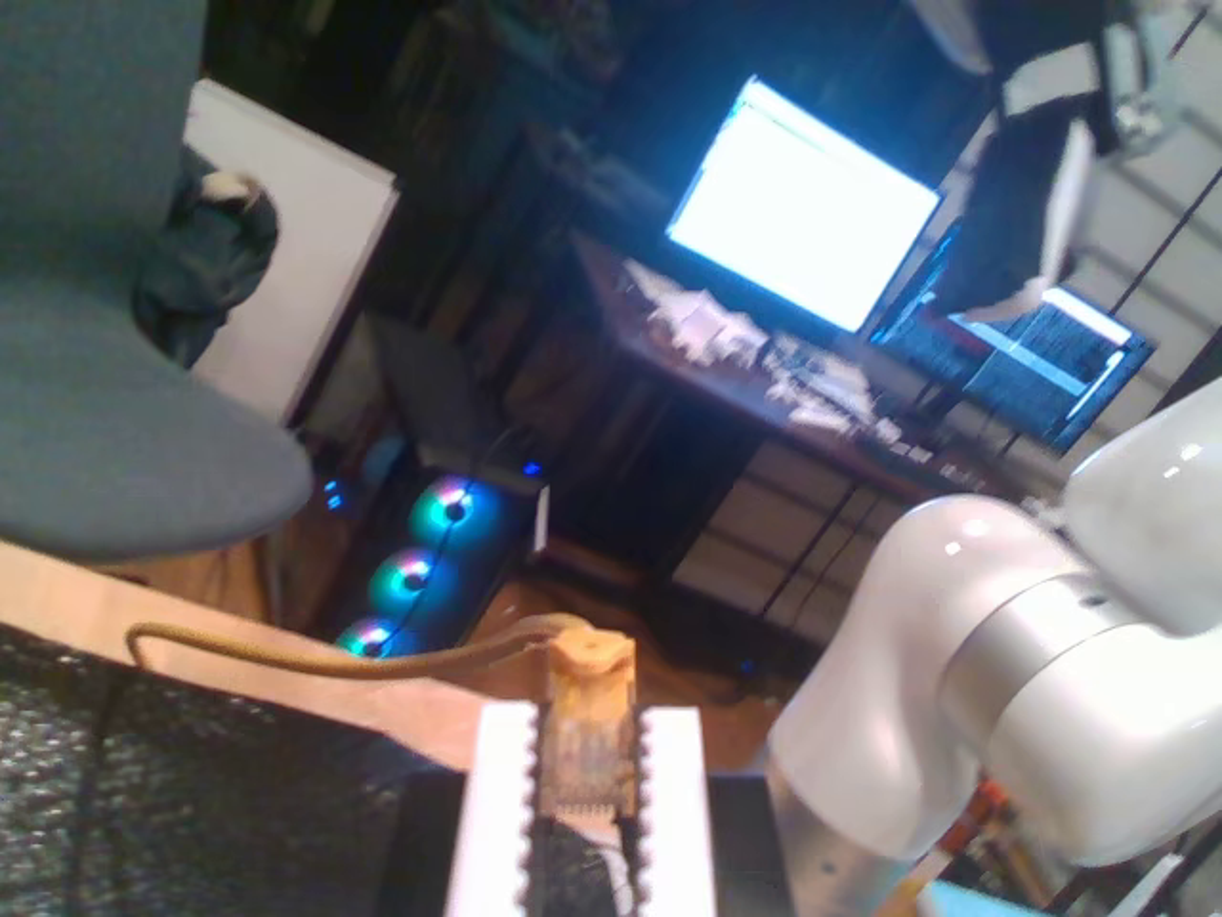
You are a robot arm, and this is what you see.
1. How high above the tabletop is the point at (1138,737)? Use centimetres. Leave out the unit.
23.3
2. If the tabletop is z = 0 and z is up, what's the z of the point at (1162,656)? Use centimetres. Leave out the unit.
26.0
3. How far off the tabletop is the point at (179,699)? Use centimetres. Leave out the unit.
0.0
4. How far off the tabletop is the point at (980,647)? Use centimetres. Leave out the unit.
21.3
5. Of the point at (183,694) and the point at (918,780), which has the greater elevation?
point at (918,780)
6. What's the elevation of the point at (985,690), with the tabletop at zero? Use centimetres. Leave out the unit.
20.1
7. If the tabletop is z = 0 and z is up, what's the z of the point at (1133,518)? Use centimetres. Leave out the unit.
29.5
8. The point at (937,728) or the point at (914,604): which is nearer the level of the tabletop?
point at (937,728)
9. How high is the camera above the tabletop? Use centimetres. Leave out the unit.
36.0
